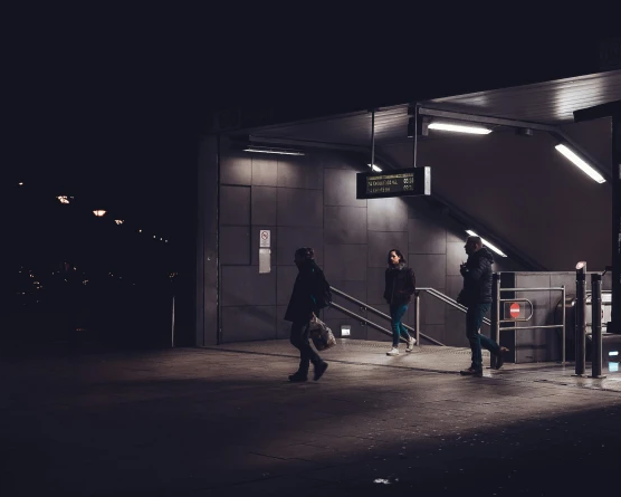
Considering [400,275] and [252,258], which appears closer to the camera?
[400,275]

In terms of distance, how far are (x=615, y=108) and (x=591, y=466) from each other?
9.26 feet

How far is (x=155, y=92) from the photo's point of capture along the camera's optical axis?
19.1 m

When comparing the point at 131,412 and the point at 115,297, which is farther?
the point at 115,297

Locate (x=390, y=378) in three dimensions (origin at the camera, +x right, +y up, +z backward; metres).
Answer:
(1.07, -1.73, -12.86)

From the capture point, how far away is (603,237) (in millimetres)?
19378

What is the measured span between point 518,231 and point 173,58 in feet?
27.5

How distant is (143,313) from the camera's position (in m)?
21.2

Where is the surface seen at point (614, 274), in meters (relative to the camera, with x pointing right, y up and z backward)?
(2.56, -0.22, -8.11)

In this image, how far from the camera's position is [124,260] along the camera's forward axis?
1476 inches

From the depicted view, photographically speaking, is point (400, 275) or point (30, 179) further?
point (30, 179)

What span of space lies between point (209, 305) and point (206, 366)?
12.0 feet

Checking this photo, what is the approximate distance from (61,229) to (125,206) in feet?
19.4

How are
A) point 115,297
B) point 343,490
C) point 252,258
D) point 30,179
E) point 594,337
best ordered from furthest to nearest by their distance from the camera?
point 30,179, point 115,297, point 252,258, point 594,337, point 343,490

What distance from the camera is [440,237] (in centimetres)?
2203

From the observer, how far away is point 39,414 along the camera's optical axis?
377 inches

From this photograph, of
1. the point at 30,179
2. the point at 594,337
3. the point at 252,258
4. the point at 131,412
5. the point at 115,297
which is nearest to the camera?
the point at 131,412

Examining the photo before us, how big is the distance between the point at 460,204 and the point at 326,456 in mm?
15030

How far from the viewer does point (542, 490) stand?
20.7 feet

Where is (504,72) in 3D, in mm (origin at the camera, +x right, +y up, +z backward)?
(2535, 2307, -12692)

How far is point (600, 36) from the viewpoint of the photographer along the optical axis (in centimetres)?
1146

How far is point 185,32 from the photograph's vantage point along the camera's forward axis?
20.2 metres

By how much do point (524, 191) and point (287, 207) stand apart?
501cm
